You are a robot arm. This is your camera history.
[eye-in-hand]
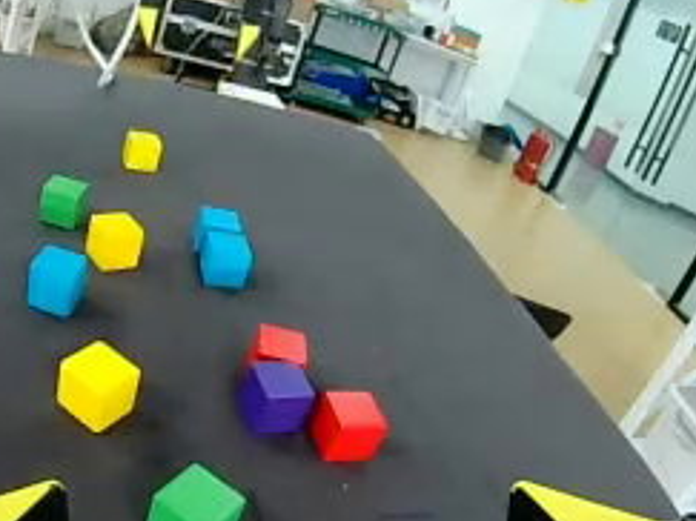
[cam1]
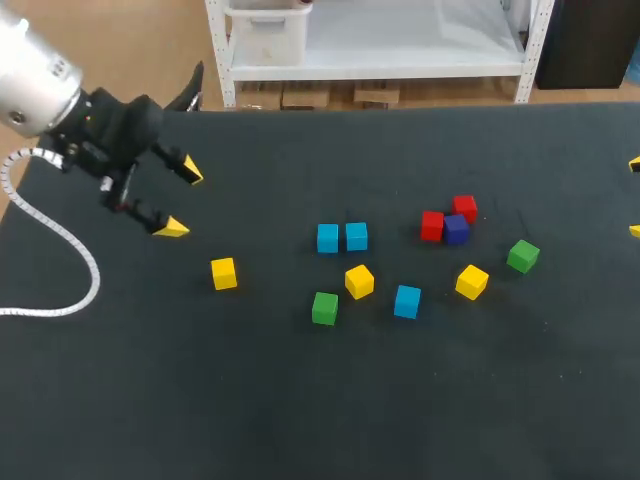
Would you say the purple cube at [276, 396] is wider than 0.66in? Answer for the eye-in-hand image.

yep

